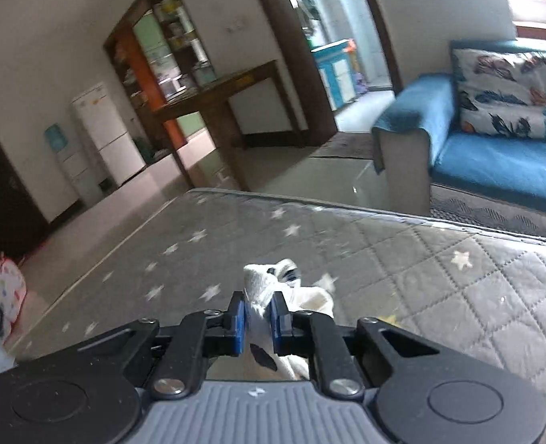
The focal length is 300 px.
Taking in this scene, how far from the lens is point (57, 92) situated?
10.238 feet

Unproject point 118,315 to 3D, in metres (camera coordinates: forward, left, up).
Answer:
(0.360, 0.214, -0.130)

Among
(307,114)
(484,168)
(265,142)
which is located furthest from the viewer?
(265,142)

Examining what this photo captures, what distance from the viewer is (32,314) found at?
188.4 centimetres

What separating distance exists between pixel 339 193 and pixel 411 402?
5.435ft

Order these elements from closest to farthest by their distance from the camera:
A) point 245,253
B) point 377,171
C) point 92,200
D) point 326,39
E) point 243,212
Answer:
point 245,253
point 243,212
point 377,171
point 326,39
point 92,200

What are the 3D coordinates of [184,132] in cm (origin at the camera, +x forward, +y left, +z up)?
(426.6, 133.8, 136.5)

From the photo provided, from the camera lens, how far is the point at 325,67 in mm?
2587

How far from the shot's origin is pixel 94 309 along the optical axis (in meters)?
0.392

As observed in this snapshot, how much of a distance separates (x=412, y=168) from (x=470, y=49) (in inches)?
30.94

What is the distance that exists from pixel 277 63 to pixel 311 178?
97.6 cm

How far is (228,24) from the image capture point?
2.063 m

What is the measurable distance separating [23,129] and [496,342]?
4.742 metres

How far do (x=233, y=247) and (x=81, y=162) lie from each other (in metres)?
4.259

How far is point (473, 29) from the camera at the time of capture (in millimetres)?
1046

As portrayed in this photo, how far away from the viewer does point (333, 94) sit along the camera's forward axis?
9.079 feet

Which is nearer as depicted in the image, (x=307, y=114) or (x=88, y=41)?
(x=307, y=114)

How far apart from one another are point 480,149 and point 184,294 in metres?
1.129

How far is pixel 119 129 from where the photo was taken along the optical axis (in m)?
3.603

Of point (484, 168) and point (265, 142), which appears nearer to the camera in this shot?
point (484, 168)

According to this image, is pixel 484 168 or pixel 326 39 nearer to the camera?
pixel 484 168

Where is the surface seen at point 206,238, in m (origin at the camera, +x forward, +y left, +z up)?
(0.443, 0.100, -0.025)

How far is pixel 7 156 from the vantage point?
9.317 ft
